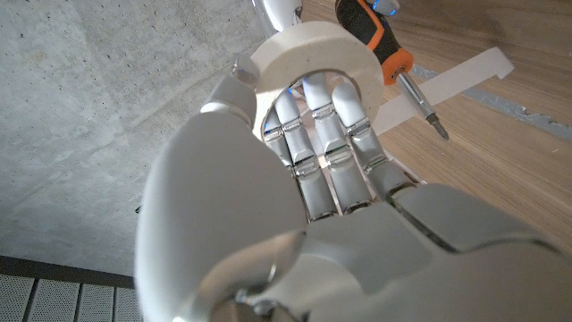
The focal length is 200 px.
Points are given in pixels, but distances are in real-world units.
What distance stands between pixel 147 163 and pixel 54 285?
79.8cm

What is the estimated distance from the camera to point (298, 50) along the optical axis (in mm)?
110

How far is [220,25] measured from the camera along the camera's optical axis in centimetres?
79.1

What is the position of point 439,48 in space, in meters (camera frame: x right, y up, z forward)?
(0.251, 0.171, 0.317)

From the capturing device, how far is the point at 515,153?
30.3 cm

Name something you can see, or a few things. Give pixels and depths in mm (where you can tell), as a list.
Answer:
- roll (313, 45): 110 mm
- strip (451, 79)

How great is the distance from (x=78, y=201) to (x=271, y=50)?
128.3 cm

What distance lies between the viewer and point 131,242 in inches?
49.09

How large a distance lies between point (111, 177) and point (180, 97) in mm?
495

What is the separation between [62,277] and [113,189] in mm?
592

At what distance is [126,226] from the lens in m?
1.157

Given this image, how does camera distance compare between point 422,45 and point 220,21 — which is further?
point 220,21

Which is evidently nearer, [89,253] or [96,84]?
[96,84]

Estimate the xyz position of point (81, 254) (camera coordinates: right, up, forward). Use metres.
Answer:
(-1.130, -0.459, 1.127)

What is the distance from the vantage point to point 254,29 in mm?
854

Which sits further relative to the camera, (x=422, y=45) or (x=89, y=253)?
(x=89, y=253)

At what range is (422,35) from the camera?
1.078 feet

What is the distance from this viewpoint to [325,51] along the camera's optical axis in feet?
0.372
